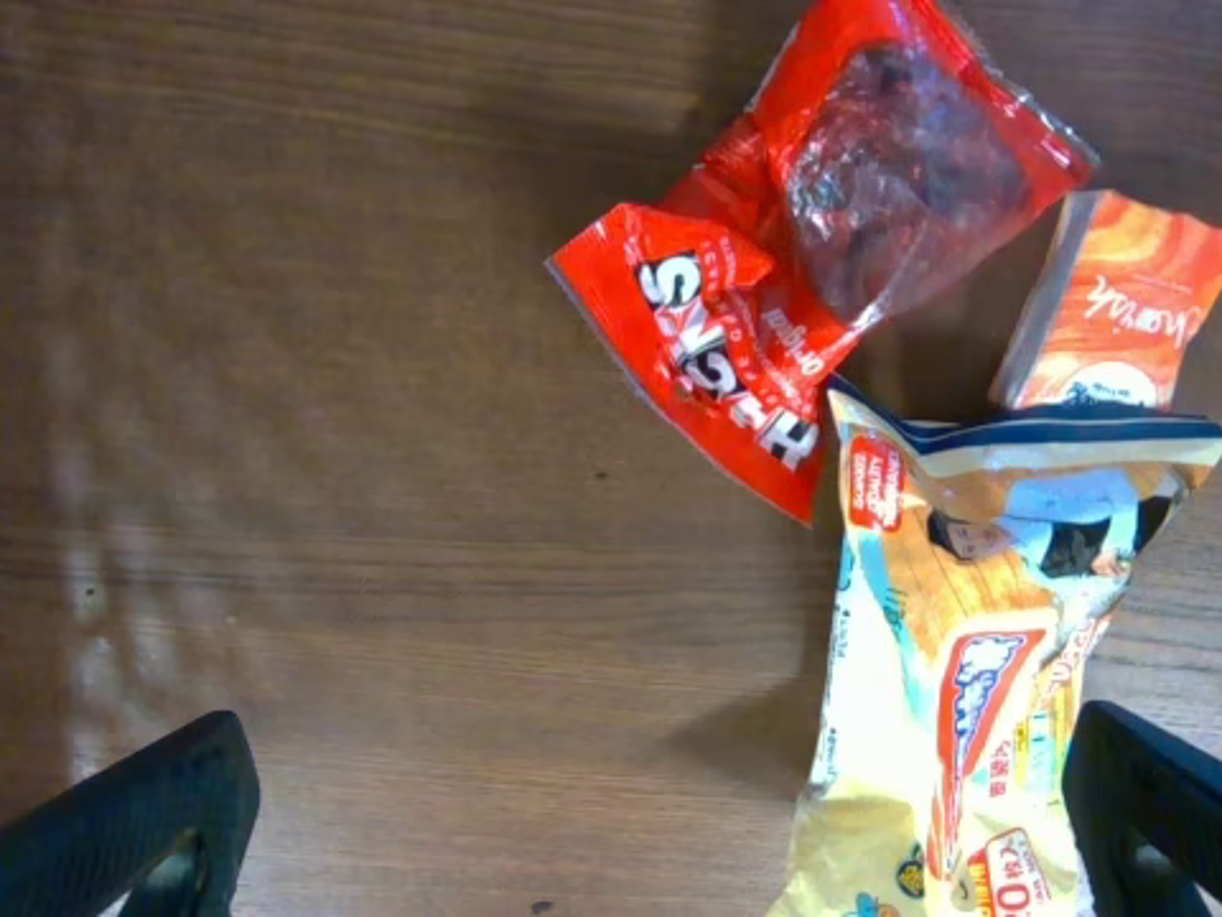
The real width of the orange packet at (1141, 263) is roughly 5 cm.
